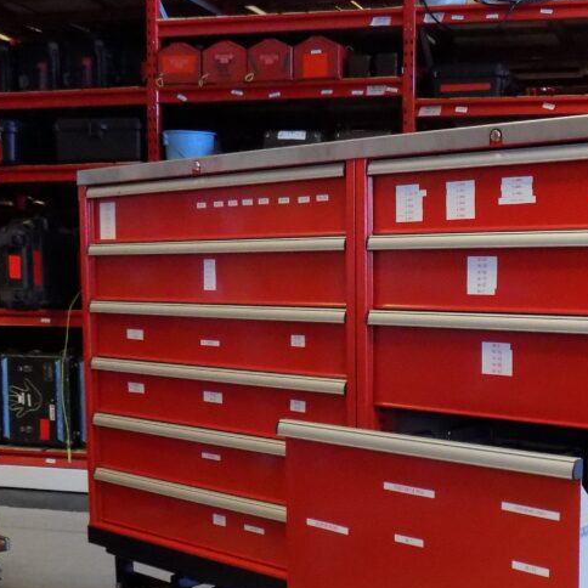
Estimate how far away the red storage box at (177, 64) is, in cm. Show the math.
Opposite edges: (179, 42), (179, 85)
True span ≈ 22.1 cm
Apparent span = 85 − 42 = 43 px
Focal length ≈ 950 px
Depth = focal length × true span / apparent span = 950 × 22.1 / 43 = 488.3 cm
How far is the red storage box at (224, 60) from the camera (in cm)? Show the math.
Opposite edges: (201, 62), (248, 62)
True span ≈ 23.7 cm
Apparent span = 248 − 201 = 47 px
Depth = focal length × true span / apparent span = 950 × 23.7 / 47 = 479.0 cm
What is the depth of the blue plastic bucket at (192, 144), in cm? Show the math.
Opposite edges: (162, 145), (217, 142)
True span ≈ 27.9 cm
Apparent span = √((217 − 162)² + (145 − 142)²) = 55 px
Depth = focal length × true span / apparent span = 950 × 27.9 / 55 = 481.9 cm
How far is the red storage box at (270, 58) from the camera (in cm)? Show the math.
Opposite edges: (248, 60), (292, 60)
True span ≈ 22.2 cm
Apparent span = 292 − 248 = 44 px
Depth = focal length × true span / apparent span = 950 × 22.2 / 44 = 479.3 cm
